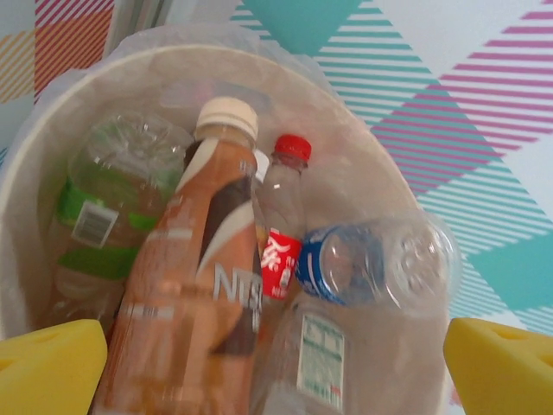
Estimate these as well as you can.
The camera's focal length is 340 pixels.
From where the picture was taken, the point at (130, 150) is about 6.8 in away.
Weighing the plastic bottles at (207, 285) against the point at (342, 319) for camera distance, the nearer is the plastic bottles at (207, 285).
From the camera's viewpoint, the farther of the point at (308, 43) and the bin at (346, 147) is the point at (308, 43).
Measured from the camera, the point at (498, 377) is 2.9 in away.
